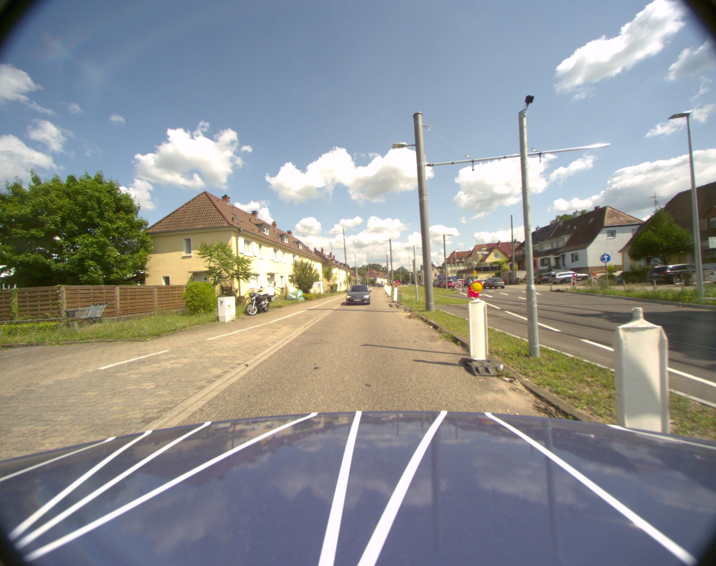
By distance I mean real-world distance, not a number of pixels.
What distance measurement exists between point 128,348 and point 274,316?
6973mm

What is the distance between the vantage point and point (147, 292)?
12665 millimetres

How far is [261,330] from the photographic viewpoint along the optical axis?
9.37m

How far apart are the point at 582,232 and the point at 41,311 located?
2169 inches

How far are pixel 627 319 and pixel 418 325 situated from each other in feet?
23.6

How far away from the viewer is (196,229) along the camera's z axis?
19.4 meters

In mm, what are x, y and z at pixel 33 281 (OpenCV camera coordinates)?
(-22737, -320, 17528)

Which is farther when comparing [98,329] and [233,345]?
[98,329]

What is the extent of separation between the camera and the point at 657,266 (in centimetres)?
2201

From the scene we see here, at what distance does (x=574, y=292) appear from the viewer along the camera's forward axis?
65.6ft

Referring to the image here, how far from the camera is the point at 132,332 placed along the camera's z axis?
9.03 meters

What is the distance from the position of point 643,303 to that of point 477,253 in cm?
6696

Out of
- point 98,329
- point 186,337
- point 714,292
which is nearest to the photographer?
point 186,337

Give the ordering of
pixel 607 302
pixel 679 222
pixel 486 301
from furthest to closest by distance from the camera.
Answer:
pixel 679 222 > pixel 486 301 > pixel 607 302

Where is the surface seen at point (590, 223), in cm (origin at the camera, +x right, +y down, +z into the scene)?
(3486, -938, 3794)

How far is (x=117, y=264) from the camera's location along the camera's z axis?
1739cm

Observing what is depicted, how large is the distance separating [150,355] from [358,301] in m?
12.8

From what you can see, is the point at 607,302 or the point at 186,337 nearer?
the point at 186,337

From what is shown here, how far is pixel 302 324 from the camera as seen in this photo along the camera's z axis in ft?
34.9

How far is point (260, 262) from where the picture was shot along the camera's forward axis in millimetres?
23822

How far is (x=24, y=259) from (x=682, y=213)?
54624mm

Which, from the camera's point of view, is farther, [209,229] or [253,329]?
[209,229]

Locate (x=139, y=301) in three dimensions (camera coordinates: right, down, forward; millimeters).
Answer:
(-10738, 748, 12266)
